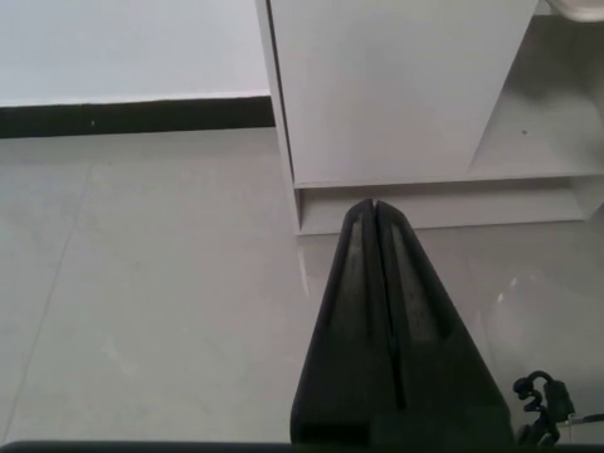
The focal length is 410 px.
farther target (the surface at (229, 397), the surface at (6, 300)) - the surface at (6, 300)
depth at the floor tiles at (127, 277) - 28.7 inches
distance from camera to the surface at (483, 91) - 19.0 inches
